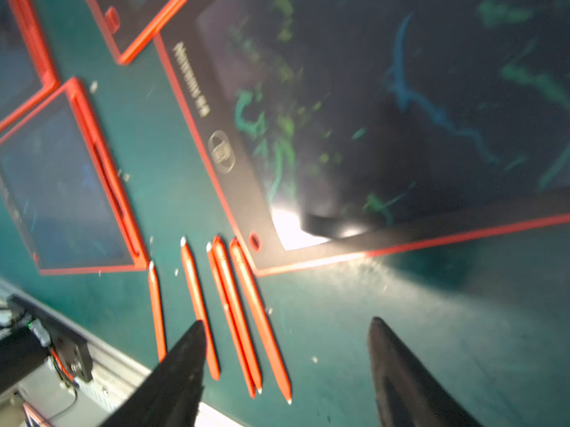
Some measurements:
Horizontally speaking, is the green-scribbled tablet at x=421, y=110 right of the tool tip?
Yes
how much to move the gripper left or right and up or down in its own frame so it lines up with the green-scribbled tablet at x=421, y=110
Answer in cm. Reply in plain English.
To center the green-scribbled tablet at x=421, y=110 on the tool axis, the gripper moves 5.3 cm to the right and 7.5 cm up.
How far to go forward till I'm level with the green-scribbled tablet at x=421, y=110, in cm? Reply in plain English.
The approach-axis offset between the TCP and the green-scribbled tablet at x=421, y=110 is 3.6 cm.
